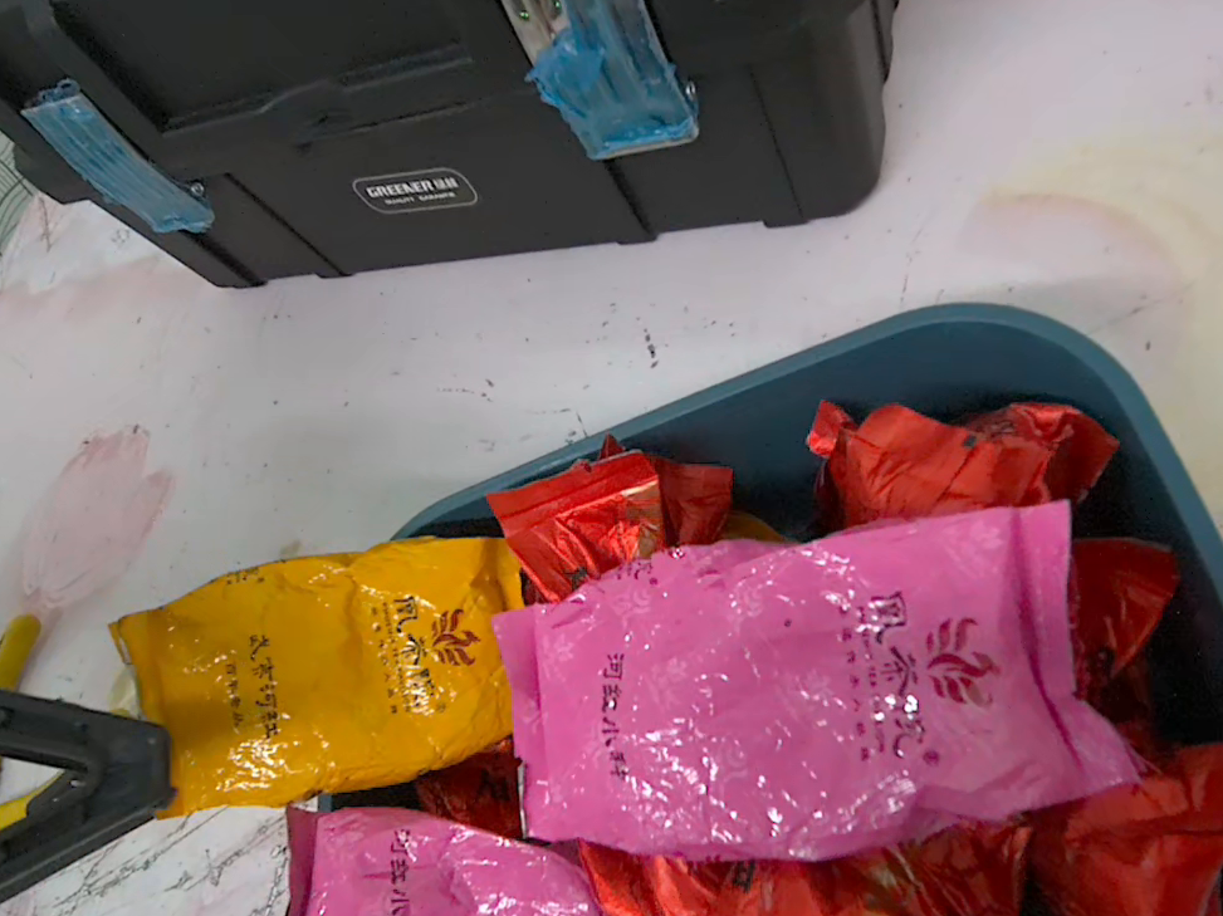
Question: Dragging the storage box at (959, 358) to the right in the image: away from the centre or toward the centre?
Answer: Away from the centre.

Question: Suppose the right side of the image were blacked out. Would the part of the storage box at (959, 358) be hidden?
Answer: Yes.

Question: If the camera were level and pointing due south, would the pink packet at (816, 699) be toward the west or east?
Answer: West.

